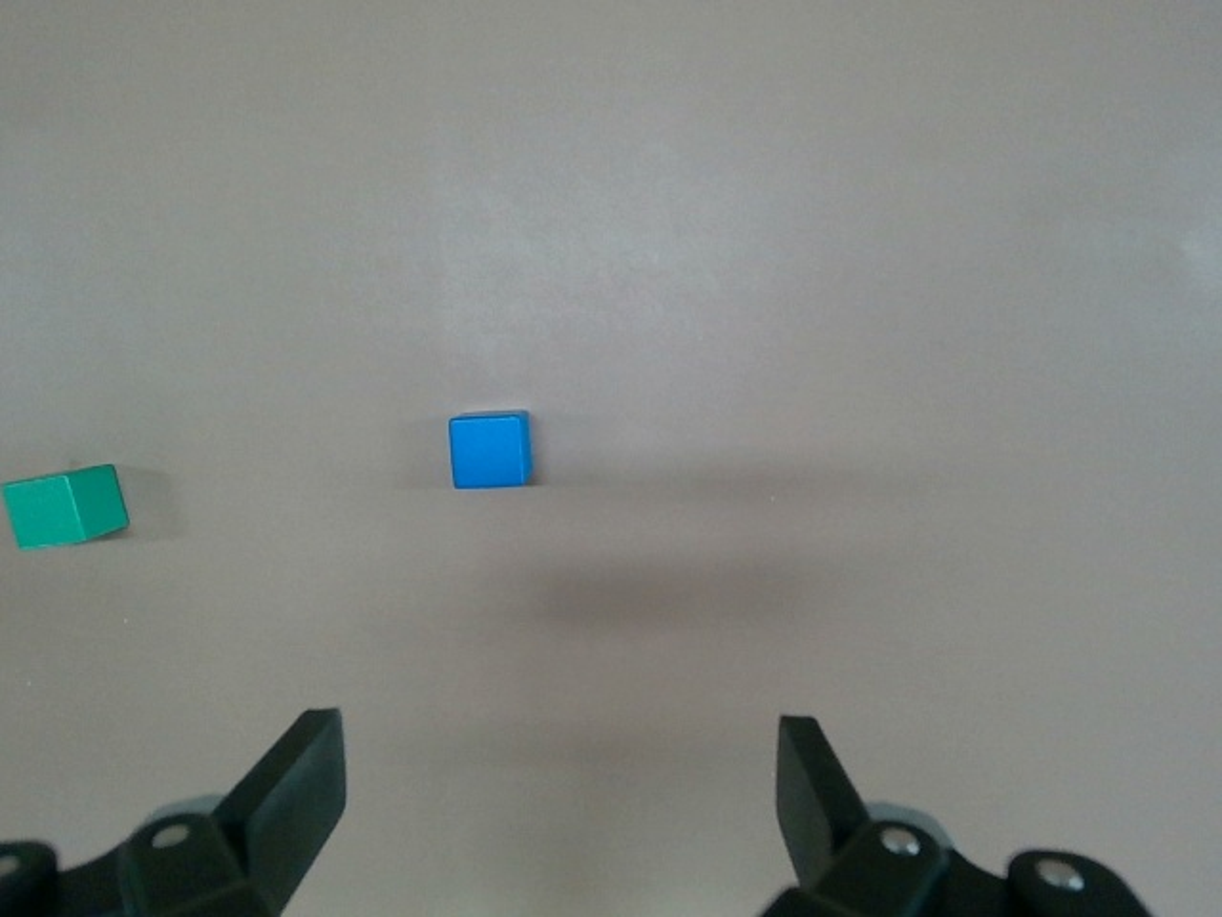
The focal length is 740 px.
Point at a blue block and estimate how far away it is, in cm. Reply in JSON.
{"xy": [489, 444], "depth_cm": 51.1}
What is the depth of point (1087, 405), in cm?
55.0
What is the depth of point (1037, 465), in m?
0.557
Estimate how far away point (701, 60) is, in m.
0.514
